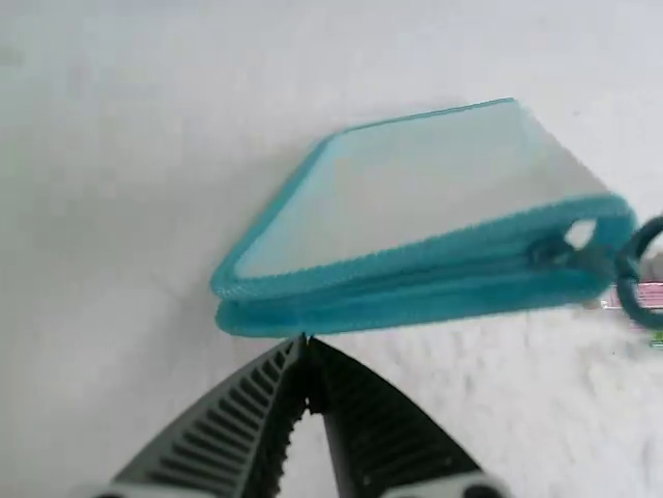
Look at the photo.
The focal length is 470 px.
Give the depth of the spot at pixel 408,39 relative to the camera. [centimeters]
Answer:
Estimated at 34.2 cm.
Give the depth of the spot at pixel 73,147 relative to the camera. [centimeters]
Answer:
Estimated at 32.1 cm.
Give the depth of the spot at pixel 579,479 relative to the camera. [centimeters]
Answer:
Estimated at 28.1 cm.
Give the depth of the spot at pixel 33,81 relative to the camera. [centimeters]
Answer:
Estimated at 33.1 cm.
Give the depth of the spot at pixel 649,432 relative to the camera. [centimeters]
Answer:
Estimated at 28.8 cm.
Give the depth of the spot at pixel 578,139 relative to the camera. [centimeters]
Answer:
Estimated at 32.8 cm.
